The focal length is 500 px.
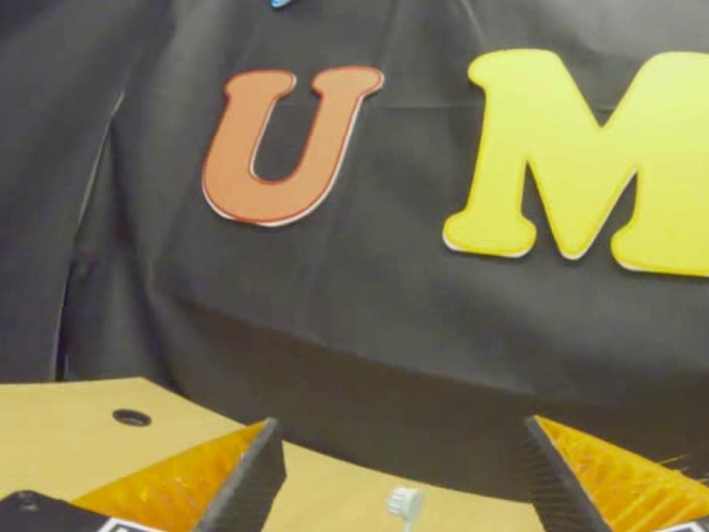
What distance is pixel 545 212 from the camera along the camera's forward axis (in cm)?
54.7

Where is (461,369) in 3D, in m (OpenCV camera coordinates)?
(0.126, 0.145, 0.569)

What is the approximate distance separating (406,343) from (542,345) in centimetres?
17.0

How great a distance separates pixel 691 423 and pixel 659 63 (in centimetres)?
50.4

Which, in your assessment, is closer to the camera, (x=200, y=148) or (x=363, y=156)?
(x=363, y=156)

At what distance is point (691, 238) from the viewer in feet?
1.460

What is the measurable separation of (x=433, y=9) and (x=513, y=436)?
0.723 m

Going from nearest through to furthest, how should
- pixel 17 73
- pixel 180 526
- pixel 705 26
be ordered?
pixel 180 526
pixel 705 26
pixel 17 73

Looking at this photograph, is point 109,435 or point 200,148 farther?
point 200,148

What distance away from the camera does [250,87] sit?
0.824 meters

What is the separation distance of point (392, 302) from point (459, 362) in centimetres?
12.3

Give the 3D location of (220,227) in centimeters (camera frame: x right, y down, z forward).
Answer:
(-22.7, -6.8, 79.6)

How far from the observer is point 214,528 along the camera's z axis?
93 millimetres

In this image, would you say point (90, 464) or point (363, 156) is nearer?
point (90, 464)

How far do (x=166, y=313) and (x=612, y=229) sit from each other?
2.367 ft

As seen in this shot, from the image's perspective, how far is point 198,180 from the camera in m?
0.848

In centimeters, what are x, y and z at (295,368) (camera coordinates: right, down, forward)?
(-8.7, 16.7, 68.4)

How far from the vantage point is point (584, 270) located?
1.682 ft

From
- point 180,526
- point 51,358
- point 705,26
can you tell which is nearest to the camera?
point 180,526

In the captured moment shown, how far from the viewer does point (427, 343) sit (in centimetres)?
59.4

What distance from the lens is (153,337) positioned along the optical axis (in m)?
0.854

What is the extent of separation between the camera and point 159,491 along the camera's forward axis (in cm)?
10.6

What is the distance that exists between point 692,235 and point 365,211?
428 mm
